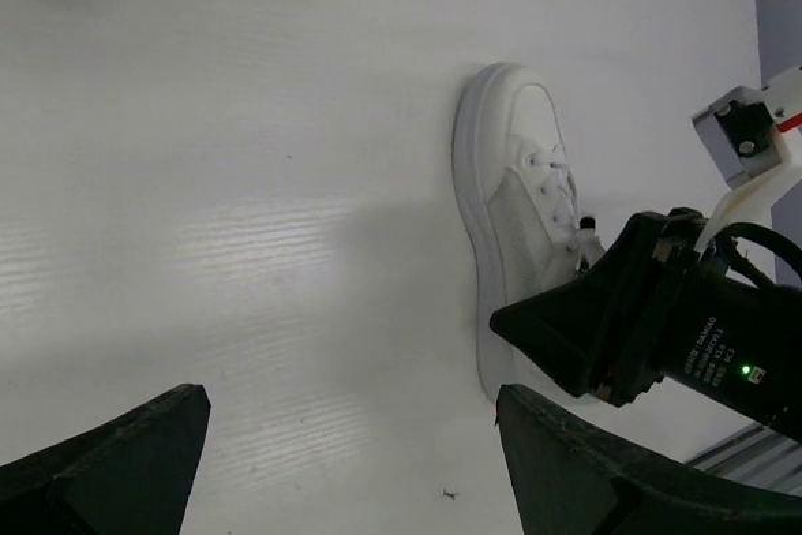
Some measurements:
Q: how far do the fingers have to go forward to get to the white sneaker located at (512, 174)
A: Approximately 22.6 cm.
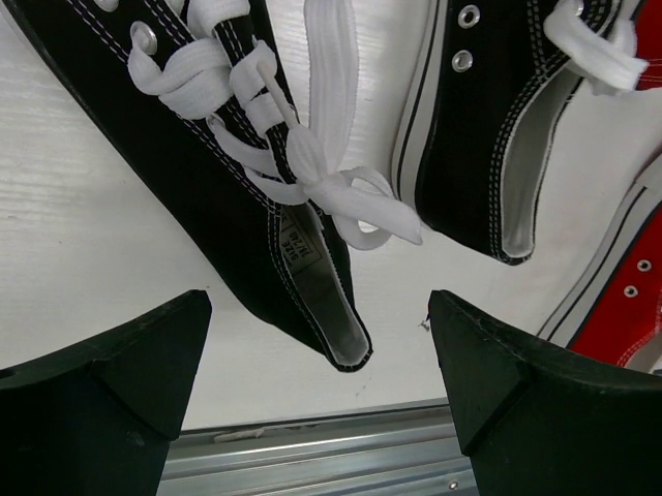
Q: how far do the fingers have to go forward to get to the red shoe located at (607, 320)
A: Approximately 6.8 cm.
